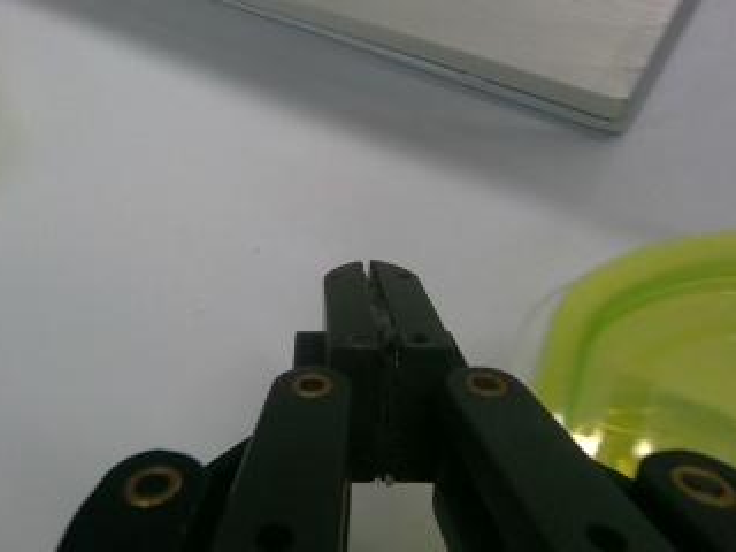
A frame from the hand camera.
**How far does the camera sit from the spot at pixel (x=251, y=371)? [cm] Use a full sentence.**
From the lens, the spot at pixel (x=251, y=371) is about 16.2 centimetres away.

**Can you tell me whether the spot at pixel (x=668, y=371) or the spot at pixel (x=77, y=129) is closer to the camera? Use a full sentence.**
Of the spot at pixel (x=668, y=371) and the spot at pixel (x=77, y=129), the camera is closer to the spot at pixel (x=668, y=371).

**Depth-wise, how much farther is the spot at pixel (x=638, y=353) than the spot at pixel (x=376, y=442)? [cm] Use a full sentence.**
The spot at pixel (x=638, y=353) is more remote from the camera than the spot at pixel (x=376, y=442) by 6.4 centimetres.

**Compute the norm of the vector from the spot at pixel (x=668, y=371) to the spot at pixel (x=77, y=129). [cm] Use a full sentence.**
The vector from the spot at pixel (x=668, y=371) to the spot at pixel (x=77, y=129) has a length of 24.9 centimetres.

**Work out how far the spot at pixel (x=638, y=353) is from the spot at pixel (x=376, y=442). [cm] Use a full sentence.**
The distance separating the spot at pixel (x=638, y=353) and the spot at pixel (x=376, y=442) is roughly 9.7 centimetres.

